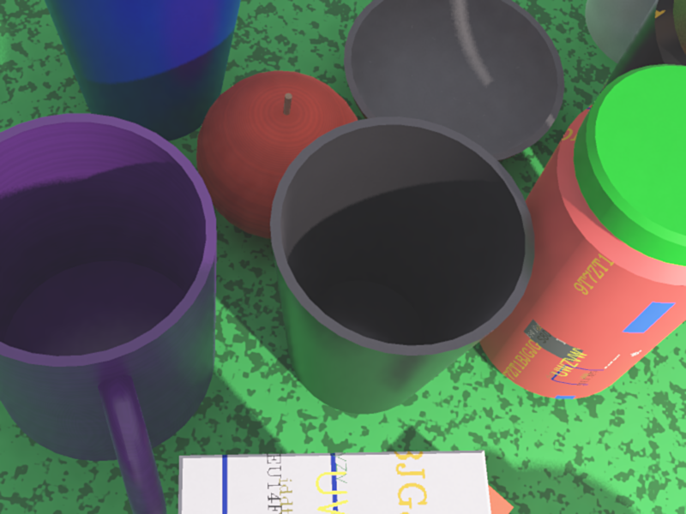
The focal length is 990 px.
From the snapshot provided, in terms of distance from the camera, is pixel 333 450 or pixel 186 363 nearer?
pixel 186 363

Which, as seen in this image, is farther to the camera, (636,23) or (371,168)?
(636,23)

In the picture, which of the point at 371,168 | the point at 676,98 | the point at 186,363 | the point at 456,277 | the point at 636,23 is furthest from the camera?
the point at 636,23

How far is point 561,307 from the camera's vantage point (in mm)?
322

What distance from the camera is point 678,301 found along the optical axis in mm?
296

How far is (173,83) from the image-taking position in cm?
37.3

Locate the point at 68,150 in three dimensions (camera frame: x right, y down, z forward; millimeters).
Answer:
(-86, -33, 312)

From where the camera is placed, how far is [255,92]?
364 mm

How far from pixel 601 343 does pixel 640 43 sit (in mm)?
112

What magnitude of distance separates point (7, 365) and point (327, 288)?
149 mm

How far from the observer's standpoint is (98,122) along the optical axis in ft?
0.981

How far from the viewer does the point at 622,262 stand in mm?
285

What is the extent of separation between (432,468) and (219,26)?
0.202 metres

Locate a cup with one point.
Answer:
(394, 257)

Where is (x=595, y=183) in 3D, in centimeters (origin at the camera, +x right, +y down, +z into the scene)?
(7.1, -2.1, 27.8)

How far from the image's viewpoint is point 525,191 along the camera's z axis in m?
0.427

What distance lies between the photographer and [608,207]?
0.908 feet

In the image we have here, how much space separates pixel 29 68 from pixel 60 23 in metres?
0.080
